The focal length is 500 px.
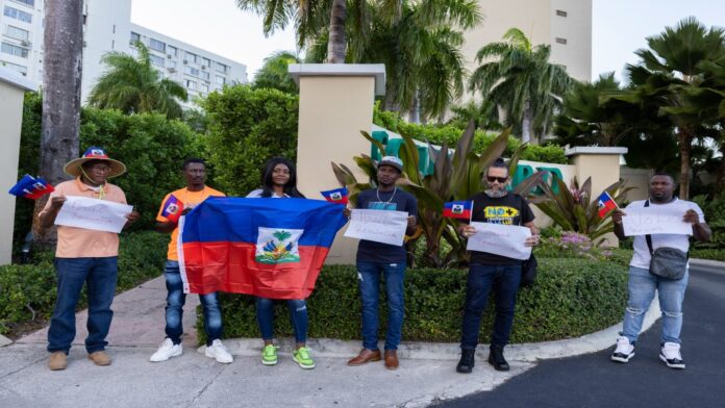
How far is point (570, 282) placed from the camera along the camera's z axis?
16.2 ft

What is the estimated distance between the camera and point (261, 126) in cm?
740

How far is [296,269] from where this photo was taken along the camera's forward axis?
4.37 meters

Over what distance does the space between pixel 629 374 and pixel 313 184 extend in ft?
12.4

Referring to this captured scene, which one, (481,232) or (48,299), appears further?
(48,299)

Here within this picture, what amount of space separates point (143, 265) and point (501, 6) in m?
38.4

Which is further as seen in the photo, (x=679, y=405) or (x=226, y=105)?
(x=226, y=105)

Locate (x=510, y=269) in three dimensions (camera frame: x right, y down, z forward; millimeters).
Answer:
(1242, 545, 4203)

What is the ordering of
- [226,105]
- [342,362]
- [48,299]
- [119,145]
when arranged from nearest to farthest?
1. [342,362]
2. [48,299]
3. [226,105]
4. [119,145]

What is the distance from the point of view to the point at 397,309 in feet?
14.1

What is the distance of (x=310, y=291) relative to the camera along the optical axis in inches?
177

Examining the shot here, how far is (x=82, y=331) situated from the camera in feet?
17.4

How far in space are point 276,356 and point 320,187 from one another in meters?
2.24

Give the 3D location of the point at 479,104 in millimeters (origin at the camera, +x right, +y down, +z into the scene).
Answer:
(8607, -7307, 36906)

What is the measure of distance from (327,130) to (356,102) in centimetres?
48

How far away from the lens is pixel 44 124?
6.91 meters

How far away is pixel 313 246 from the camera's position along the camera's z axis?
4.50 m

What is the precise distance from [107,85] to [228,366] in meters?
27.5

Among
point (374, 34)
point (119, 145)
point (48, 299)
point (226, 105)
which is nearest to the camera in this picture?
point (48, 299)

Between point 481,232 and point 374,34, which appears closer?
point 481,232

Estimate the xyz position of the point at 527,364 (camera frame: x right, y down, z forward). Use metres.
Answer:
(1.48, 1.45, 4.52)

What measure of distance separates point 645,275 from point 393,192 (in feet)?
8.12

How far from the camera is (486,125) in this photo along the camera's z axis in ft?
106
